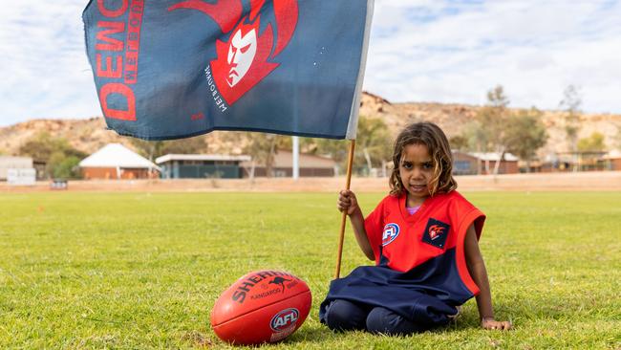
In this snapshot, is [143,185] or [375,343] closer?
[375,343]

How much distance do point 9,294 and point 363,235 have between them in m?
3.70

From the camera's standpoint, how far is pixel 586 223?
16141 millimetres

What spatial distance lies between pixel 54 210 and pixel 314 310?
19.8 metres

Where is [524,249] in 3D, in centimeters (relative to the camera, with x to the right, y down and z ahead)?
(356, 123, 1062)

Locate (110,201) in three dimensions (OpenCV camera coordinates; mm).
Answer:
(-9947, 1306, 31828)

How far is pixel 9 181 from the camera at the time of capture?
6862 cm

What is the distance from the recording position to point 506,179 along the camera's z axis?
61031 mm

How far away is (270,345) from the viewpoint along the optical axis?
421 cm

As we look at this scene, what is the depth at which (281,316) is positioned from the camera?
4219 mm

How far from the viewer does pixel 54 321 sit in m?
4.91

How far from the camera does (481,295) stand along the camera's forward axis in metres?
4.49

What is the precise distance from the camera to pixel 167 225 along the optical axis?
15617 mm

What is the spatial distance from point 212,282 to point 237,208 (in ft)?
54.9

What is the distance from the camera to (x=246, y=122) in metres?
5.00

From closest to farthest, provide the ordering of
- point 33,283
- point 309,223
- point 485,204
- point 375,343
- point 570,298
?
point 375,343 < point 570,298 < point 33,283 < point 309,223 < point 485,204

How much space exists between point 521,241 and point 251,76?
27.8 feet

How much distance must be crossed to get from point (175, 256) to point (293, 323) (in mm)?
5368

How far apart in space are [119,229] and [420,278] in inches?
434

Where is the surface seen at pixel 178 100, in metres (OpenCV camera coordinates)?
(-1.02, -0.57, 4.94)

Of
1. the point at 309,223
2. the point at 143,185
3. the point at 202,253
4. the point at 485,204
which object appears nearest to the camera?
the point at 202,253

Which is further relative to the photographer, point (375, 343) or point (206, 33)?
point (206, 33)

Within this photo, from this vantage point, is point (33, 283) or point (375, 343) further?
point (33, 283)
